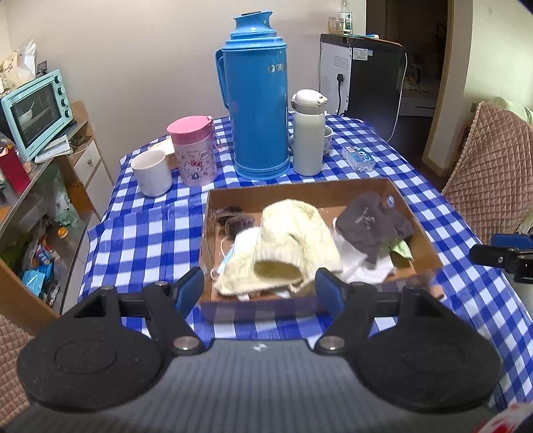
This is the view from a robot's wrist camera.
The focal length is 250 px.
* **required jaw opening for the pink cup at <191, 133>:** 8.1 cm
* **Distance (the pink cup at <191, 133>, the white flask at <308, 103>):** 23.2 cm
